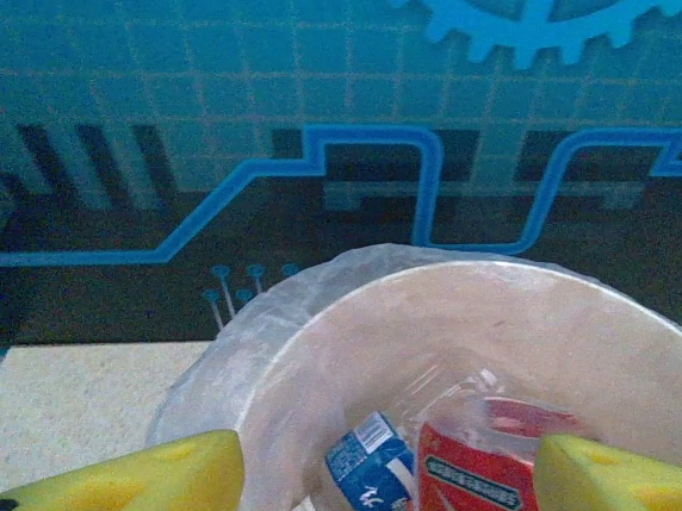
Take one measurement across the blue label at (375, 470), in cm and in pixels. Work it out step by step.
Actual size: about 5.2 cm
Opposite edges: (347, 435), (403, 506)
Apparent size = sqrt((403 - 347)^2 + (506 - 435)^2) = 90 px
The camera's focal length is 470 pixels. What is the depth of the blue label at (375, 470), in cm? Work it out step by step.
Distance from the camera = focal length * actual size / apparent size = 470 * 5.2 / 90 = 27.2 cm
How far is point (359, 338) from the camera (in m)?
0.275
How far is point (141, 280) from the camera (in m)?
0.493
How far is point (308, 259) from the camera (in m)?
0.488
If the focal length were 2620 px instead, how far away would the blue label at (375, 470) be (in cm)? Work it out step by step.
Distance from the camera = focal length * actual size / apparent size = 2620 * 5.2 / 90 = 151.4 cm
